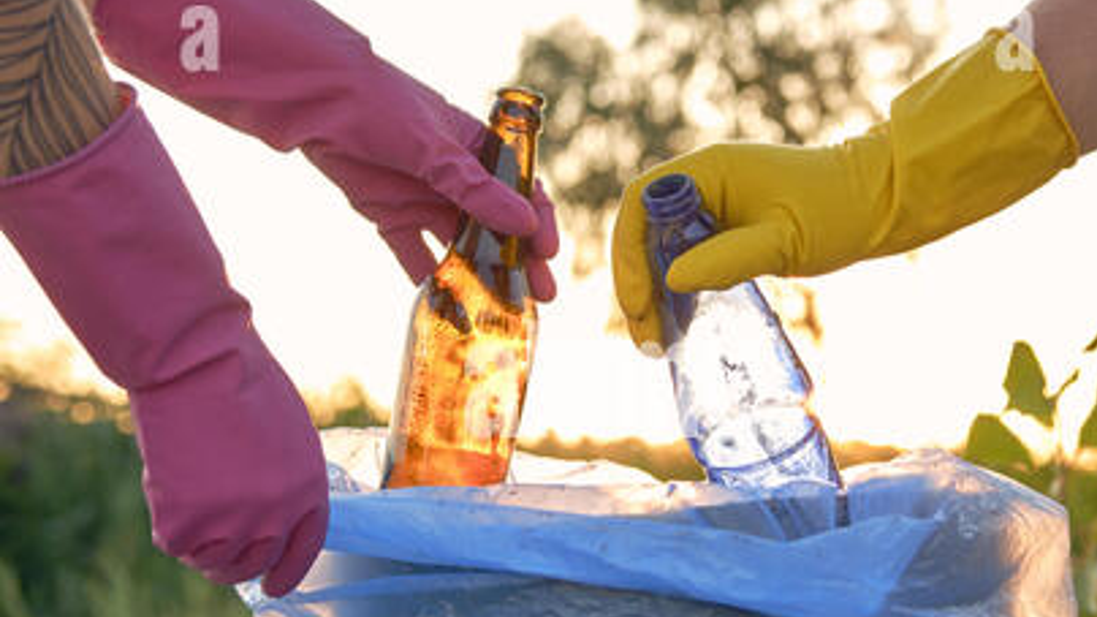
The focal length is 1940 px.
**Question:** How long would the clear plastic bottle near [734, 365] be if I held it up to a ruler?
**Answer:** That's around 20.7 centimetres.

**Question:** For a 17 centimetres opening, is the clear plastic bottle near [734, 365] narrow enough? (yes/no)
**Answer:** Yes

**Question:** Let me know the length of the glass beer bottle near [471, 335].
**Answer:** Approximately 21.9 centimetres.

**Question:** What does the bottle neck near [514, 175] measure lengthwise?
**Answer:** Approximately 8.2 centimetres.

